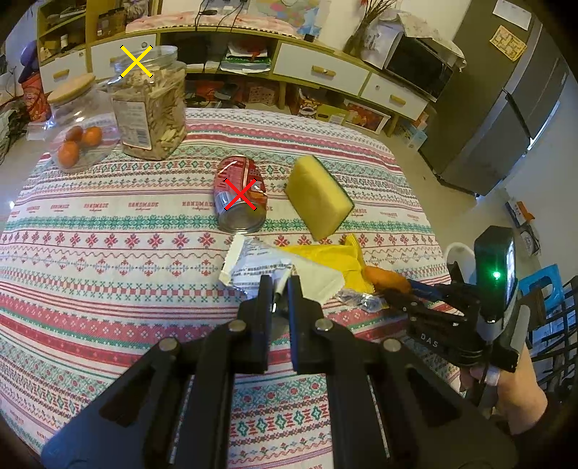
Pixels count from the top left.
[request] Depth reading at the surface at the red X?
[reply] about 22.1 centimetres
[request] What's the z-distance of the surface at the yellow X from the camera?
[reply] about 16.6 centimetres
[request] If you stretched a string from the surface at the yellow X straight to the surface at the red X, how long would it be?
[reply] about 21.7 centimetres
